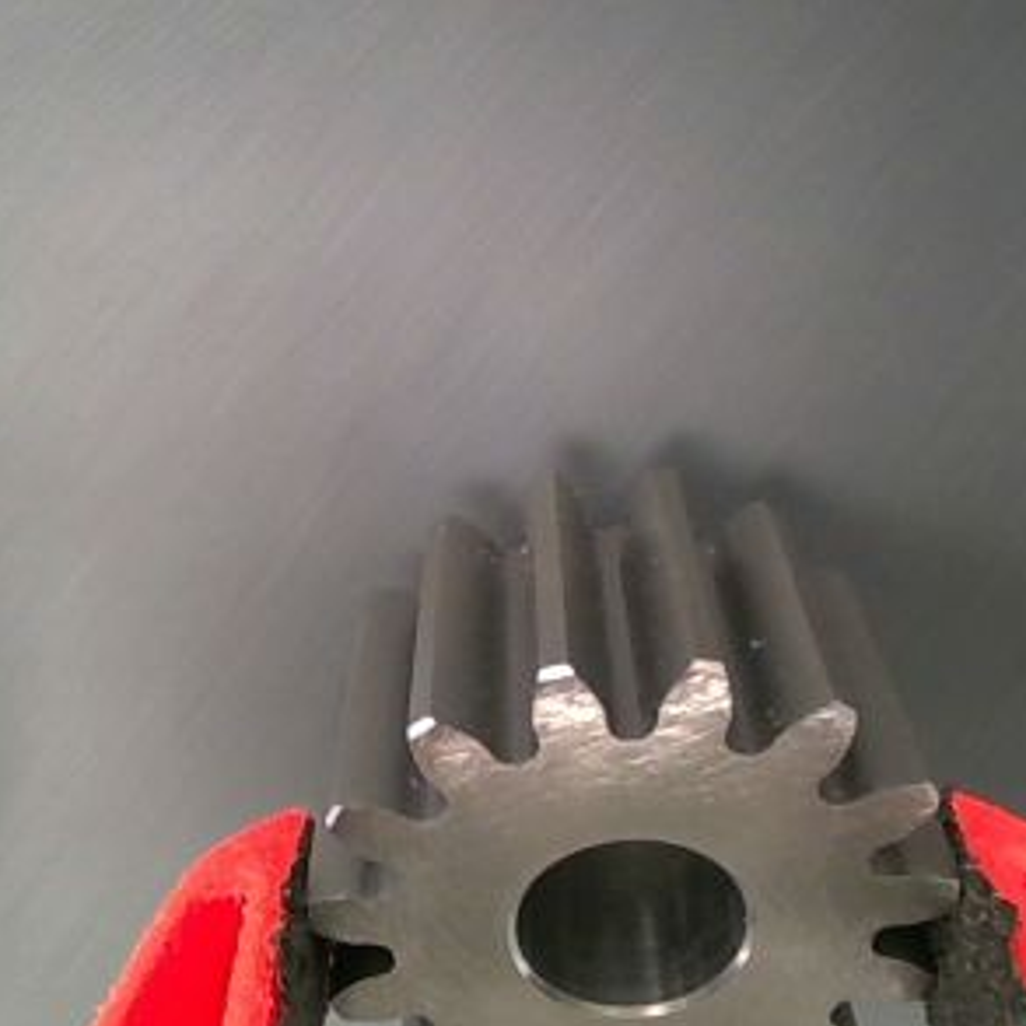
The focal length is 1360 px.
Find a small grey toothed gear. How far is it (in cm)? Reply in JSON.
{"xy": [635, 814], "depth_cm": 8.0}
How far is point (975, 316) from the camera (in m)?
0.10
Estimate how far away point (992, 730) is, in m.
0.12
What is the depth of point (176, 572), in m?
0.12
